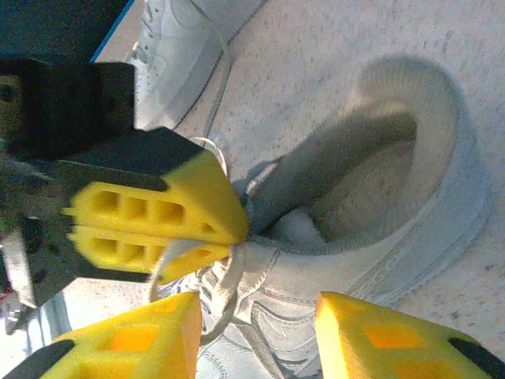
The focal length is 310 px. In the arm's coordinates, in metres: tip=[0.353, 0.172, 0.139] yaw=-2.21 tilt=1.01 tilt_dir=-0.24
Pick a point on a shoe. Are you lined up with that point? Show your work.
Shoe: pixel (176, 53)
Spot straight below the gripper: (368, 320)
Offset right in the picture ~ -0.146 m
Offset up in the picture ~ 0.272 m
Picture right, in the arm's axes = (cos(yaw), sin(yaw)) = (cos(-2.21), sin(-2.21)) = (-0.597, -0.803)
Picture up, in the arm's axes = (-sin(yaw), cos(yaw)) = (0.803, -0.597)
Move = offset right * picture right + offset up * picture up = -0.146 * (-0.597, -0.803) + 0.272 * (0.803, -0.597) = (0.306, -0.045) m
New position = tip + move = (0.353, 0.172) + (0.306, -0.045) = (0.659, 0.127) m
Distance to move = sqrt(0.306**2 + (-0.045)**2) = 0.309 m
Lined up (within 0.02 m)? 0.309 >= 0.02, so no
